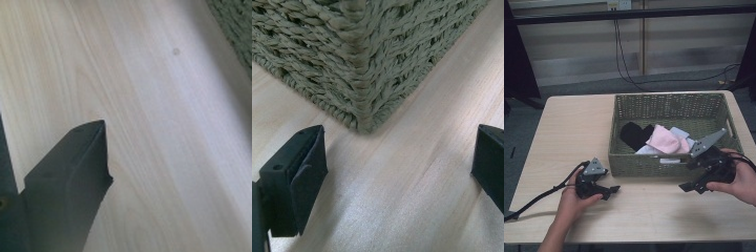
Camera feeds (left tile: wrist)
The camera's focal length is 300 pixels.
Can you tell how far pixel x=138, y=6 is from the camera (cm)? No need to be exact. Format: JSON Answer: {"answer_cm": 26}
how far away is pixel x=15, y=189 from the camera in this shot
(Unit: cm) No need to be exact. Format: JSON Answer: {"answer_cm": 34}
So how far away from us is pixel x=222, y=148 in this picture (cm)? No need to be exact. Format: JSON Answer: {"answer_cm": 20}
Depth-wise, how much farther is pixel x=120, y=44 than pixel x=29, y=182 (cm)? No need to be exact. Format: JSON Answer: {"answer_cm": 18}
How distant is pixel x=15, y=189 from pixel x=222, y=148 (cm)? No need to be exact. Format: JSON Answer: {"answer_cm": 23}
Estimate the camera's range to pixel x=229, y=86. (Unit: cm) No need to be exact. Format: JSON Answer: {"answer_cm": 21}
